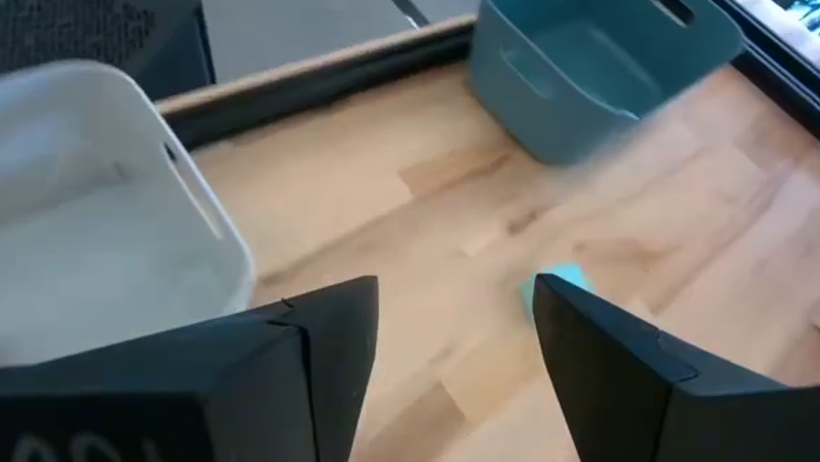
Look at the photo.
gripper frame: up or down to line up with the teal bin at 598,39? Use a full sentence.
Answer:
In the gripper frame, the vertical direction toward the teal bin at 598,39 is up.
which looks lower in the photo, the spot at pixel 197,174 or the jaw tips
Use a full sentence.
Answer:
In the photo, the jaw tips appear lower than the spot at pixel 197,174.
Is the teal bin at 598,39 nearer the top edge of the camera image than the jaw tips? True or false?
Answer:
True.
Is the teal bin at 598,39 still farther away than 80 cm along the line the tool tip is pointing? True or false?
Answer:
False
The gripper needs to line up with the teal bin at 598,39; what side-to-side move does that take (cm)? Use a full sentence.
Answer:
The lateral shift required before the jaws line up with the teal bin at 598,39 is 16.5 cm to the right.
